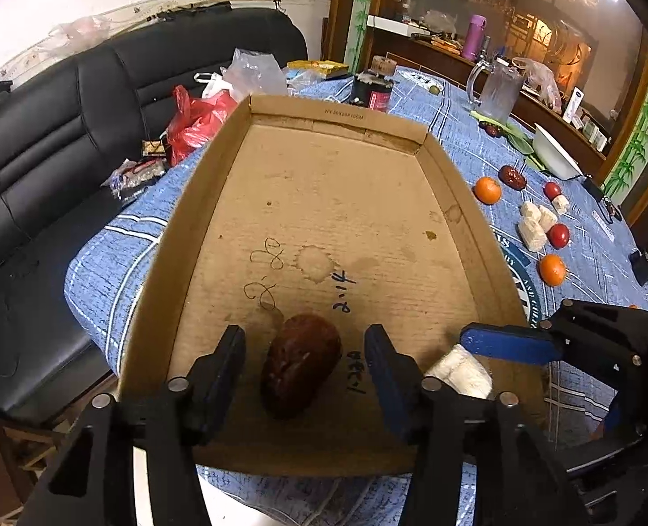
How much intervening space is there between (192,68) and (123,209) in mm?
583

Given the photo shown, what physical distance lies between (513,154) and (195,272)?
0.543 meters

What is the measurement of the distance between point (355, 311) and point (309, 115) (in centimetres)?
21.4

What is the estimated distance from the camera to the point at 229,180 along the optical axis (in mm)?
203

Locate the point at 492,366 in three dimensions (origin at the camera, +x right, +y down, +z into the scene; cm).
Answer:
(11.3, 6.9, 14.9)

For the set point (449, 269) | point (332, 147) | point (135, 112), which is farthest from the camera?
point (135, 112)

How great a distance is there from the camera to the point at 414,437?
64 millimetres

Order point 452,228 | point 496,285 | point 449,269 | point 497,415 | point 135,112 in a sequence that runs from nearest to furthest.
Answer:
point 497,415 < point 496,285 < point 449,269 < point 452,228 < point 135,112

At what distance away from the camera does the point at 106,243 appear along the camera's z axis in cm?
15.5

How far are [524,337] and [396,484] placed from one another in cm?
9.7

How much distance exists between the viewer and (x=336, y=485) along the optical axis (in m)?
0.103

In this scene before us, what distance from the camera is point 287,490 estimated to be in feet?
0.332

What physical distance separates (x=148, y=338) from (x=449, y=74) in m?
1.259

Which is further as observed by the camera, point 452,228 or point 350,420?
point 452,228

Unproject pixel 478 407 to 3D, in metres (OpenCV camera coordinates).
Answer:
(0.050, 0.046, 0.069)

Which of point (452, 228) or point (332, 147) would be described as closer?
point (452, 228)

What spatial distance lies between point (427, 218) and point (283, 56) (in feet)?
4.008

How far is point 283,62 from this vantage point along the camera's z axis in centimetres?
101.1

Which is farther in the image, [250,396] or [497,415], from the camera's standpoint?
[250,396]

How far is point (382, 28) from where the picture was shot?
88.5 cm

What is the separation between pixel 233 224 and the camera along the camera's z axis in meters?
0.176

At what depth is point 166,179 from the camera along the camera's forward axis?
0.662 feet

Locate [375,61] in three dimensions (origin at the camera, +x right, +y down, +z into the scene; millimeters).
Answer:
(74, -268, 291)
